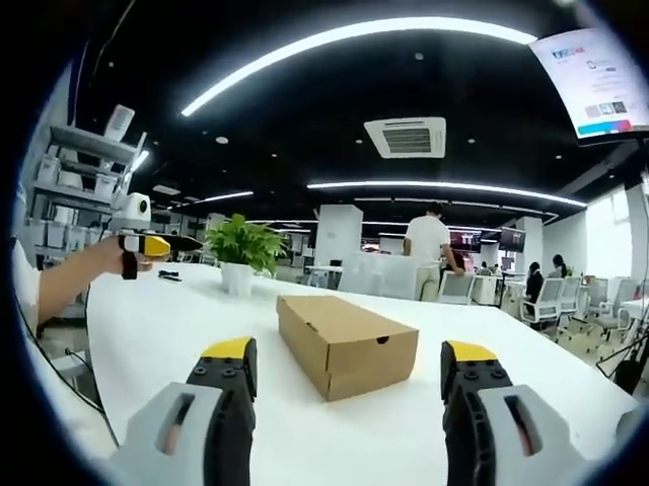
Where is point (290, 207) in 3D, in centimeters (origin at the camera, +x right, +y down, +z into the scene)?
(-133.5, -105.8, 548.0)

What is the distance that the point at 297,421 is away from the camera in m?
0.182

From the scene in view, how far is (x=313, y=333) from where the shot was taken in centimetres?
27.5

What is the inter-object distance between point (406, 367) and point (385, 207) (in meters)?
5.532

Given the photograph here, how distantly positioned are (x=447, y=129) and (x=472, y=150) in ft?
2.072

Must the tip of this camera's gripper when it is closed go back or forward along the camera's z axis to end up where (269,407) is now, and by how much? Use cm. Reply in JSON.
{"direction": "forward", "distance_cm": 7.1}

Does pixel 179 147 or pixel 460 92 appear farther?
pixel 179 147

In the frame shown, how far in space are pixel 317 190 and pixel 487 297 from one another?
5.031m

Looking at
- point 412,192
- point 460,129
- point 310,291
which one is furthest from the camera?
point 412,192

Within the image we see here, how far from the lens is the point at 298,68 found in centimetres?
154.2

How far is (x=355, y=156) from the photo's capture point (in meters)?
3.265

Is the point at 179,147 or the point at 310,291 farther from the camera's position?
the point at 179,147

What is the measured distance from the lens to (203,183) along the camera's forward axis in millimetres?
4470

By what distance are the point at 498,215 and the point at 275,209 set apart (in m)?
6.251

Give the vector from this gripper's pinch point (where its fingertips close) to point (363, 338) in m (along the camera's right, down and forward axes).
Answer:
(0.018, 0.065, 0.132)

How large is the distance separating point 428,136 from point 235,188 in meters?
4.593

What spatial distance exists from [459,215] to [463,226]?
33.7cm

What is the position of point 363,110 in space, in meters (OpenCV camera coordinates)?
(0.269, -1.629, 2.165)

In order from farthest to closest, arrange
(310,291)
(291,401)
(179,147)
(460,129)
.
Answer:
(179,147)
(460,129)
(310,291)
(291,401)

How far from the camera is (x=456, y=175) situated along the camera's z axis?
3.306m

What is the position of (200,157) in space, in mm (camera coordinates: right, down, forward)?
(-2765, -1762, 3246)

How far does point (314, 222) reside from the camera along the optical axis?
558.3cm

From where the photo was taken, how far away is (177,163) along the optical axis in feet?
10.930

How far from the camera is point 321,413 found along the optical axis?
0.670 feet

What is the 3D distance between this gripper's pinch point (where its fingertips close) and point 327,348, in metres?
0.129

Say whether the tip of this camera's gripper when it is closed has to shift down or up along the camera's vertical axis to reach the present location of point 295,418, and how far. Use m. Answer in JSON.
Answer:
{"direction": "down", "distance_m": 0.149}

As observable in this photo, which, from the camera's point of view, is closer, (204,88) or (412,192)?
(204,88)
